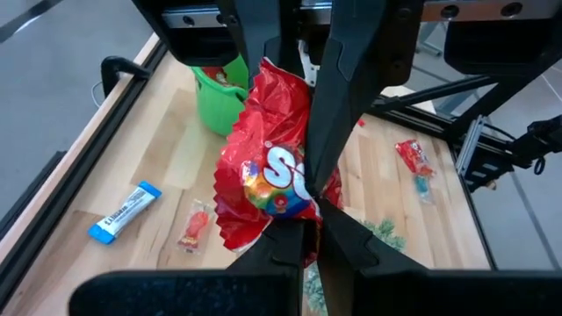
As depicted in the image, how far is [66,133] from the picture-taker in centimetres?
129.9

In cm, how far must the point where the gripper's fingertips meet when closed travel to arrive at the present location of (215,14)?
10.4

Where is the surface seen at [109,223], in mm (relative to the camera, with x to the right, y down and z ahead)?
(-219, 79, 355)

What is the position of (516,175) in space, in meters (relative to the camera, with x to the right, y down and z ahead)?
(2.003, 0.131, 2.415)

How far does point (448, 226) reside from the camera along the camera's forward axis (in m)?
0.577

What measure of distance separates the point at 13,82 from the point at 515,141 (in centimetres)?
207.2

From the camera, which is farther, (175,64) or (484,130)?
(484,130)

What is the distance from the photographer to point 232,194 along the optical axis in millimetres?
84

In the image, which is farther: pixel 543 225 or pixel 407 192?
pixel 543 225

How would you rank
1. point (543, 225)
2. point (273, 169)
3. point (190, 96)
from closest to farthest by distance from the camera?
1. point (273, 169)
2. point (190, 96)
3. point (543, 225)

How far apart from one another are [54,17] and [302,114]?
89.31 inches

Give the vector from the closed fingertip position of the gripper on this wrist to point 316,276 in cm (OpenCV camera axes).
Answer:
(3.1, 12.3, 24.1)

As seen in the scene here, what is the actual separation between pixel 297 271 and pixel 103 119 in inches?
18.84

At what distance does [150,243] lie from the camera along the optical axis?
0.373 meters

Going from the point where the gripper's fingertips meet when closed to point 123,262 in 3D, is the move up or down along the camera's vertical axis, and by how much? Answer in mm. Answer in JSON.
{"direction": "down", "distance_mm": 108}

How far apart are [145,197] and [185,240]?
0.272ft

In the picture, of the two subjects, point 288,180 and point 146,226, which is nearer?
point 288,180

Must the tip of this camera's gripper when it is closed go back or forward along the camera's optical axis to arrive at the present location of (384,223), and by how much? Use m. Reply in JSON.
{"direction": "forward", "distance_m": 0.252}

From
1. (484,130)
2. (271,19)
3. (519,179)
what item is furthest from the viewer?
(519,179)

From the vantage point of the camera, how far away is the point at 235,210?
0.086m

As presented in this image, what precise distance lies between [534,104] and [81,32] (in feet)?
13.225

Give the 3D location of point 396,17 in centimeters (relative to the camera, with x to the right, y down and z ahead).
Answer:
(4.1, -5.2, 10.2)

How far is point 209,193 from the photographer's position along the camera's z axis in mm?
442

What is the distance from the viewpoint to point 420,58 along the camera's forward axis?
3.005 meters

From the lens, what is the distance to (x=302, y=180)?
0.086 m

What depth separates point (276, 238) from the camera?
0.236 ft

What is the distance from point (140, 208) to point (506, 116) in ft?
12.236
